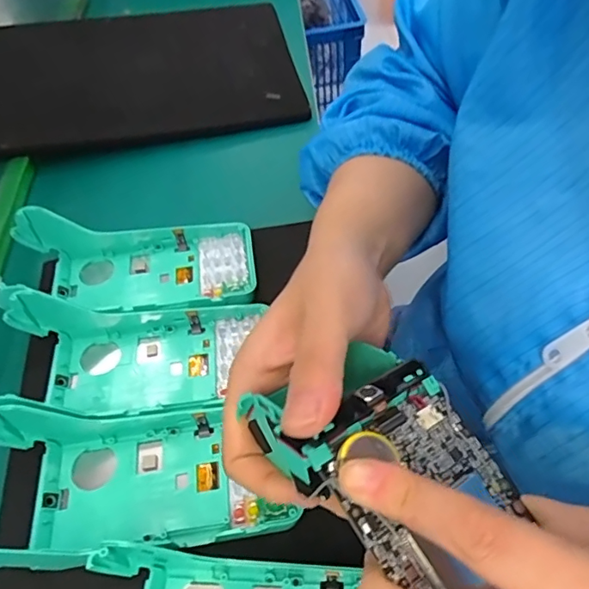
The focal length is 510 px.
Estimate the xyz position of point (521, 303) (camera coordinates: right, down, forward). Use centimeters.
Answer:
(10.3, 0.4, 22.8)

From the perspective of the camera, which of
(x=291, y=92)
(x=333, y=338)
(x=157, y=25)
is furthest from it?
(x=157, y=25)

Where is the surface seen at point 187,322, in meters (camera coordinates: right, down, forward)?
(-0.076, 0.020, 0.362)

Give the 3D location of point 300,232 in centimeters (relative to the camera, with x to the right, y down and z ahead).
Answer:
(0.5, -5.1, 42.8)

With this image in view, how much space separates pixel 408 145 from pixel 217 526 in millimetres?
257

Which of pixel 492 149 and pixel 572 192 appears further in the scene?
pixel 492 149

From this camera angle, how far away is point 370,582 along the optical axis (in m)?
0.165

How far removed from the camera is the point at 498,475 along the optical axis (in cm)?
19.8

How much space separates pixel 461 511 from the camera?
15.5 centimetres

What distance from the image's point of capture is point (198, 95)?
53.8cm

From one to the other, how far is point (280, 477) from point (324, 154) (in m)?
0.225

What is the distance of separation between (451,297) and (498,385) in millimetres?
51

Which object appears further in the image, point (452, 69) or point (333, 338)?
point (452, 69)

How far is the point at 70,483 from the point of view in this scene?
29.9 cm

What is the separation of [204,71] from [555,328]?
1.562ft

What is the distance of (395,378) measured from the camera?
208mm

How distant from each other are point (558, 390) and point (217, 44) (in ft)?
1.788

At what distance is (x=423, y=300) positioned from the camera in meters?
0.436

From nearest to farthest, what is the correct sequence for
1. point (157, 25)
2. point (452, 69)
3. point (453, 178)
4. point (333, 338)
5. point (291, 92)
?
point (333, 338) < point (453, 178) < point (452, 69) < point (291, 92) < point (157, 25)

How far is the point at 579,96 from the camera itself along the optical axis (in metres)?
0.231

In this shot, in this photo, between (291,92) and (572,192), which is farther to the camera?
(291,92)

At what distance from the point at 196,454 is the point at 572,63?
0.282 meters

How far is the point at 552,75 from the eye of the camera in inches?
9.32
